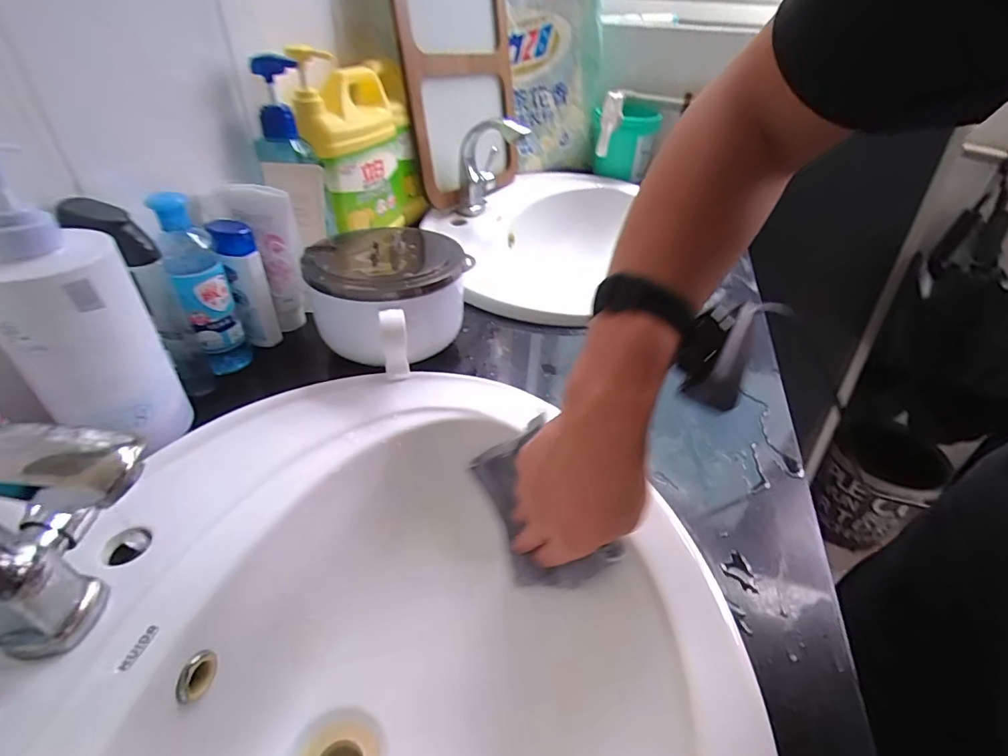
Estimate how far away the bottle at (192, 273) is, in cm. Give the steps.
Endpoints: (161, 192), (238, 370)
Actual size ≈ 17.7 cm
Apparent size = √((238 − 161)² + (370 − 192)²) = 194 px
Focal length ≈ 490 px
Depth = focal length × actual size ÷ apparent size = 490 × 17.7 ÷ 194 = 44.7 cm
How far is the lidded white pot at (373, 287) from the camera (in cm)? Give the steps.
Endpoints: (301, 264), (474, 264)
Actual size ≈ 17.4 cm
Apparent size = 474 − 301 = 173 px
Depth = focal length × actual size ÷ apparent size = 490 × 17.4 ÷ 173 = 49.3 cm
